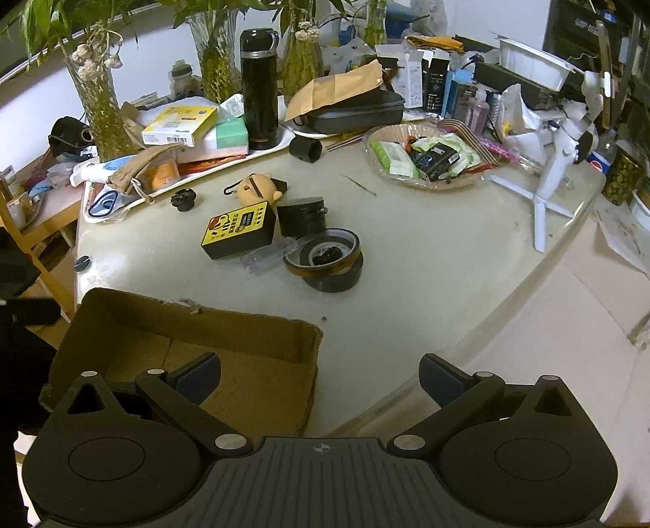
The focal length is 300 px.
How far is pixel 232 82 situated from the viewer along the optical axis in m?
0.524

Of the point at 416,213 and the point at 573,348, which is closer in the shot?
the point at 416,213

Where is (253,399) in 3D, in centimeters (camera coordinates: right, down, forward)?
(-6.1, 10.5, 25.5)

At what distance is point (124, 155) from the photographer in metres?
0.507

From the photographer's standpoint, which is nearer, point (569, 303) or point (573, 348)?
point (573, 348)

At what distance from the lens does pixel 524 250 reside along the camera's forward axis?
39.5 centimetres

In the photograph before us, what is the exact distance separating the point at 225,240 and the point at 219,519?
335 mm

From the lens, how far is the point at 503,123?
53.7cm

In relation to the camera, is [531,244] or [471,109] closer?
[531,244]

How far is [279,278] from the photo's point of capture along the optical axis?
354 mm

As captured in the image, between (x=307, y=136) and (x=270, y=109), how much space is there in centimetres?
9.8

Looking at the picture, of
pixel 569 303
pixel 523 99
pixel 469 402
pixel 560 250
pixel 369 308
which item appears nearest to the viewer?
pixel 469 402

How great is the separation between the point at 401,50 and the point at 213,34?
0.445m

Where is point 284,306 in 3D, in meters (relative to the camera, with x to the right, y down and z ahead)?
(-0.040, 0.026, 0.329)

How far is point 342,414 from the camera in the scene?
25.7 centimetres

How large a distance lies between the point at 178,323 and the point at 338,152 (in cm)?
43.7

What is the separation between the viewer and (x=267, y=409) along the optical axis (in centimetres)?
25.0

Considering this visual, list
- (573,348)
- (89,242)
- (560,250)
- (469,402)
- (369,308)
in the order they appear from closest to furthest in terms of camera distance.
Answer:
(469,402), (369,308), (89,242), (560,250), (573,348)

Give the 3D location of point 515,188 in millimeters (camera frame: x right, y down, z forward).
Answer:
(367, -177, 472)

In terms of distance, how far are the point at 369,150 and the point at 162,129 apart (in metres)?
0.371

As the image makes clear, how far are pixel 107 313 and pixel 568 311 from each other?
4.385ft

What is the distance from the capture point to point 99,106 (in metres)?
0.402

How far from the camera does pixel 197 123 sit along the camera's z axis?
43.8cm
